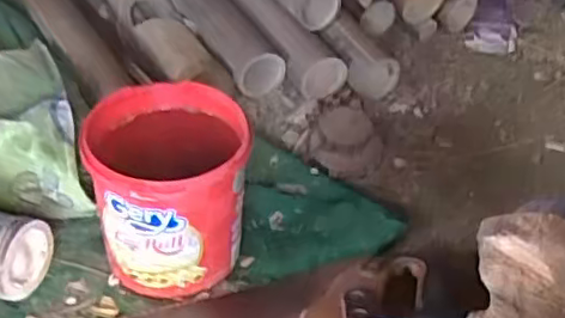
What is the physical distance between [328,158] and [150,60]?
259 millimetres

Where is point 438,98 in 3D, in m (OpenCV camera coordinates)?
(0.199, -0.077, 0.911)

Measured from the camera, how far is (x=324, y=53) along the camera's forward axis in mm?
884

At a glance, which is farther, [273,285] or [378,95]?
[378,95]

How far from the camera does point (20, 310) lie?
26.57 inches

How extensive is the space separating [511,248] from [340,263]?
16.7cm

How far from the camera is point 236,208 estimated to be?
2.218 ft

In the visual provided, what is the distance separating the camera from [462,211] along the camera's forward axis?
2.588 feet

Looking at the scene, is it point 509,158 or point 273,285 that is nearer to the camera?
point 273,285

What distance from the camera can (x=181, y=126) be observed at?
706 mm

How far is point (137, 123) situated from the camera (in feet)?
2.239

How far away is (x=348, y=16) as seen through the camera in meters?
0.940

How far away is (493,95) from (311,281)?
385 mm

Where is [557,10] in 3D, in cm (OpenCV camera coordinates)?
(42.0, -22.8, 108.6)

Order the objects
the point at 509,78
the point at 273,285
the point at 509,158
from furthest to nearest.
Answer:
the point at 509,78
the point at 509,158
the point at 273,285

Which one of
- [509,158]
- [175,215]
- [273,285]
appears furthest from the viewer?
[509,158]

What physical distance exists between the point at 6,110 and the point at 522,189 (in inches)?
22.30

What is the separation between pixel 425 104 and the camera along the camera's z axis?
908 mm

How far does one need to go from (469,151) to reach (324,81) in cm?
19.5

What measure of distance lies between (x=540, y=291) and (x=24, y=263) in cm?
46.7

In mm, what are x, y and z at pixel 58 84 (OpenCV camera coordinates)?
(-246, -83, 821)

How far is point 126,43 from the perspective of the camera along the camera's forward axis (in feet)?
3.076
